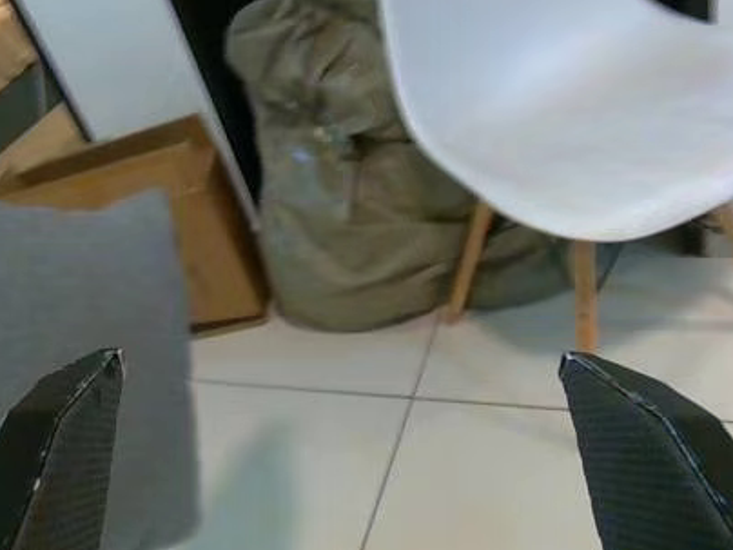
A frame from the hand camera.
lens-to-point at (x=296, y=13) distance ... 1.13 meters
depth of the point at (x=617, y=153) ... 0.93 meters
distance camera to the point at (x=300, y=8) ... 1.13 meters
